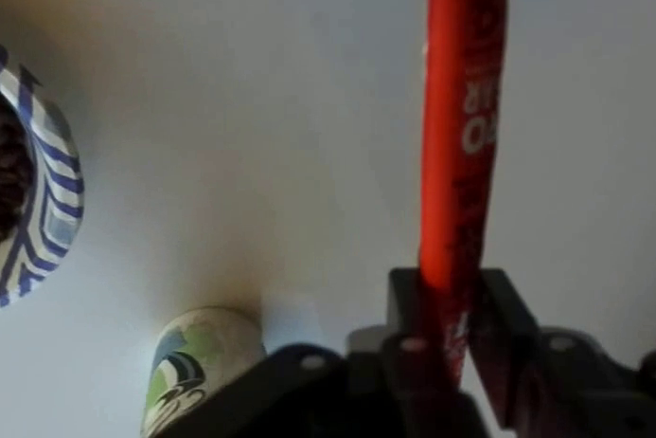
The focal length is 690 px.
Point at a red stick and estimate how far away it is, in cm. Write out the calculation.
Pixel: (463, 166)
Edge pixels: (424, 140), (495, 143)
Span in pixels = √((495 - 424)² + (143 - 140)²) = 71 px
Actual span ≈ 1.3 cm
Distance from the camera = focal length · actual span / span in pixels = 690 · 1.3 / 71 = 12.6 cm
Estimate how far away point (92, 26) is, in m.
0.271
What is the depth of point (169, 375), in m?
0.335
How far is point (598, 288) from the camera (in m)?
0.404
